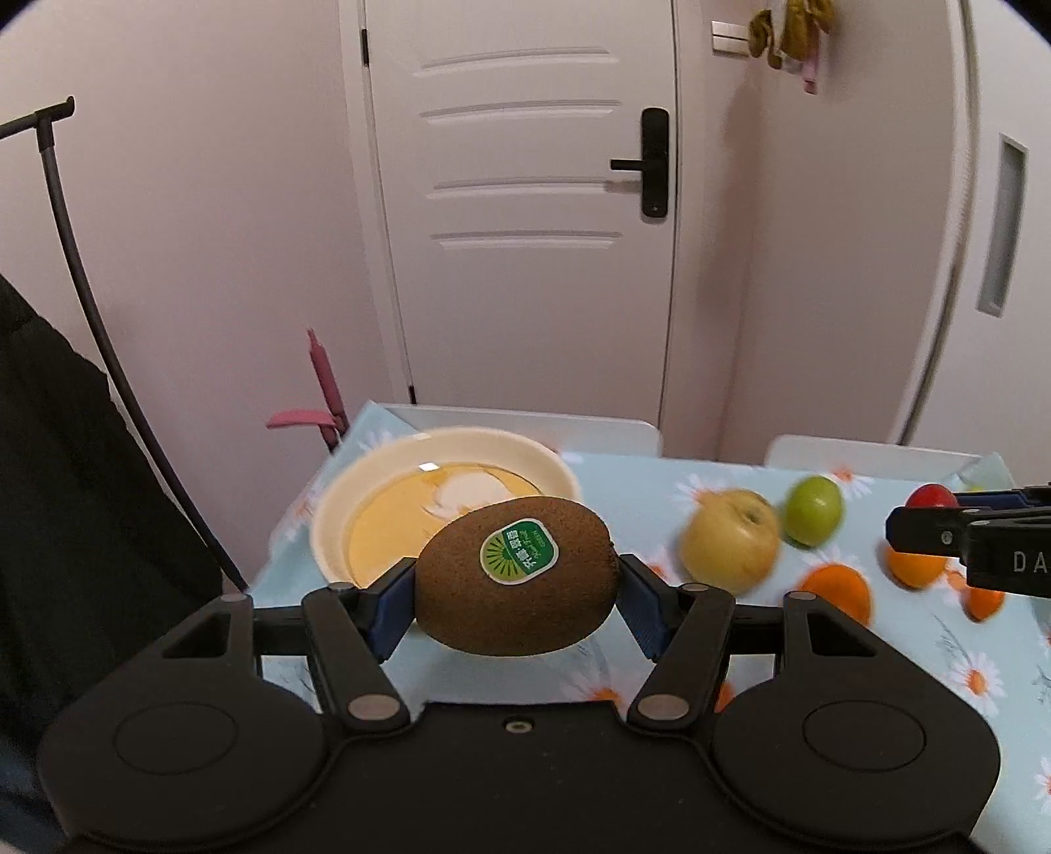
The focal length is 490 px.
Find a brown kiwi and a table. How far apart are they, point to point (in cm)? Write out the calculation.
Brown kiwi: pixel (515, 583), depth ≈ 12.4 cm
Table: pixel (629, 471), depth ≈ 41.8 cm
Offset across the image ≈ 9.8 cm
Depth offset = 41.8 − 12.4 = 29.4 cm
Straight-line distance = √(offset across the image² + depth offset²) = √(9.8² + 29.4²) = 31.0 cm
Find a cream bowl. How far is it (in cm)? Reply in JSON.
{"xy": [367, 486], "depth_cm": 39.7}
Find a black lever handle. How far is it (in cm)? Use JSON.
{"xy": [648, 163], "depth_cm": 96.4}
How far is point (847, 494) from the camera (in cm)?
37.4
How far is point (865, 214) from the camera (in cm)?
45.2
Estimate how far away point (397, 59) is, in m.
0.90
